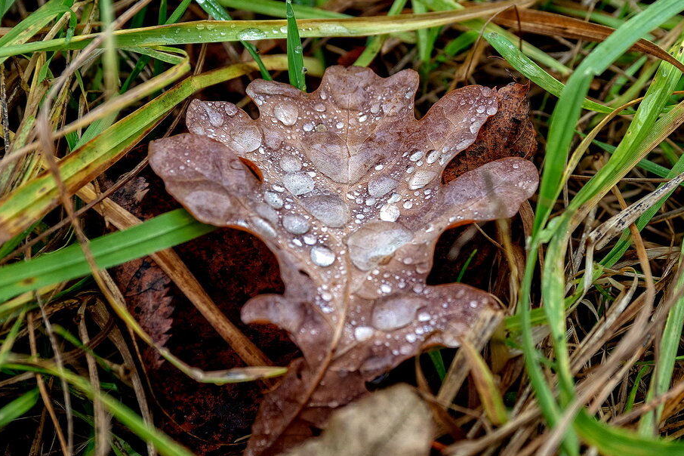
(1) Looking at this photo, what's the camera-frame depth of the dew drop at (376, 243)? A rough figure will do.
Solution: 159 mm.
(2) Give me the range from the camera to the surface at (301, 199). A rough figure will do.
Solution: 164 mm.
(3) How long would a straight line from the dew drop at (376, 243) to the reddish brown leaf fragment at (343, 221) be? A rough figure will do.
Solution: 9 mm.
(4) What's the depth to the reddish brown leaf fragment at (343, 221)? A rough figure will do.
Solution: 163 mm.
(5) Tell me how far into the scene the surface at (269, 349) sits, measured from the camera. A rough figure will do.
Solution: 165 mm.
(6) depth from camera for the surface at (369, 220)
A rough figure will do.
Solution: 163 mm.
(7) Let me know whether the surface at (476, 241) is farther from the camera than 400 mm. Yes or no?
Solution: No.
